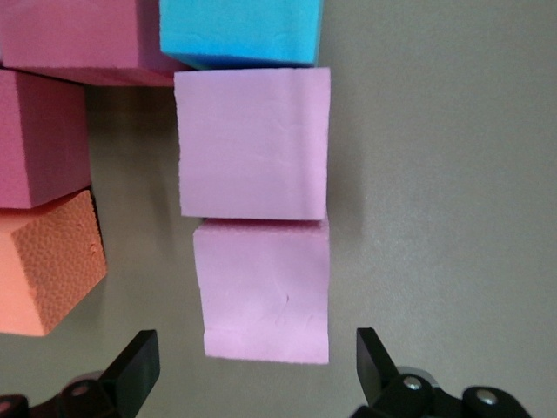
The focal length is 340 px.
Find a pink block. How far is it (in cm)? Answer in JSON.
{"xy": [254, 125], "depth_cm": 13.3}
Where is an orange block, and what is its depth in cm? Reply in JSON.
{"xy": [53, 261], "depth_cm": 17.5}
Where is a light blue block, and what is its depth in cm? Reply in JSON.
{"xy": [207, 34], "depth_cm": 12.7}
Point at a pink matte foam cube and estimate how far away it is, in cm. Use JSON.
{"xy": [262, 269], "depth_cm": 14.9}
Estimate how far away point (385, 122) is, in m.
0.184
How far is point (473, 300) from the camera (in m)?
0.203
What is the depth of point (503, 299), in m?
0.201
